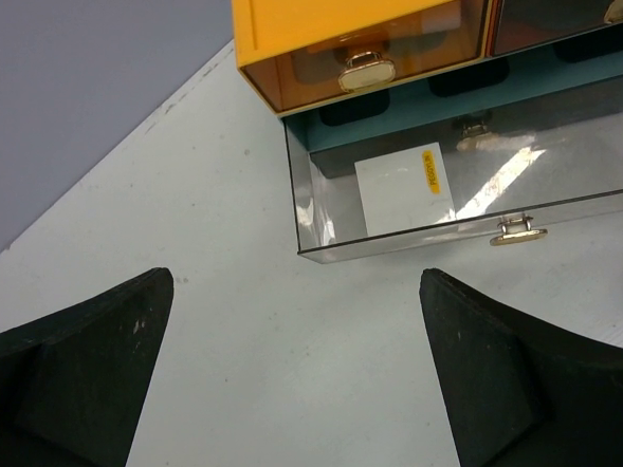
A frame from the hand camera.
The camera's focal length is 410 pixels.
### The spot at (20,461) — depth? Give it in centimetres. Format: JSON
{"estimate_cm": 7.6}

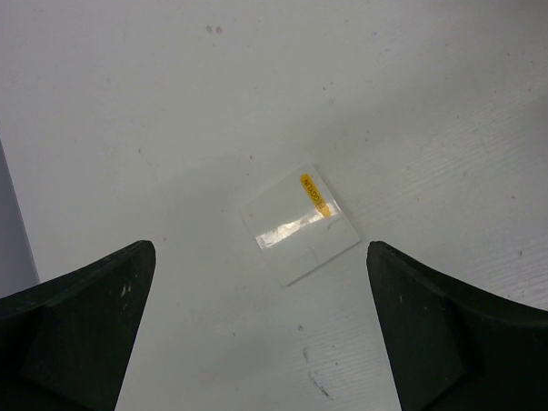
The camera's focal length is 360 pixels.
### The spot at (194,165) — depth? Give it in centimetres. Format: JSON
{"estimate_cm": 33.7}

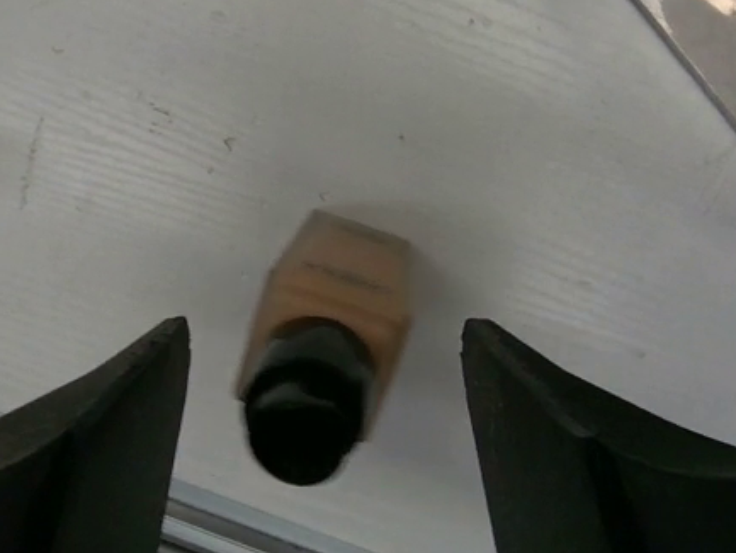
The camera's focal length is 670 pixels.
### The spot at (247,254) — depth? Give it in centimetres. Format: JSON
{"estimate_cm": 20.1}

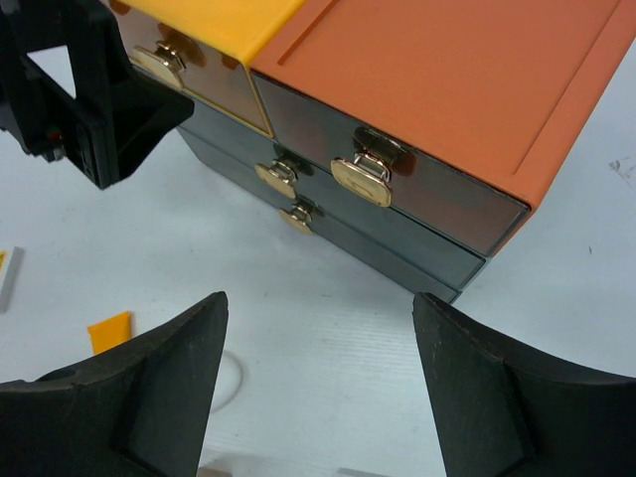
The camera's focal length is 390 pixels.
### The spot at (357,88) — depth? Give it in centimetres. Format: JSON
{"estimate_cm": 20.0}

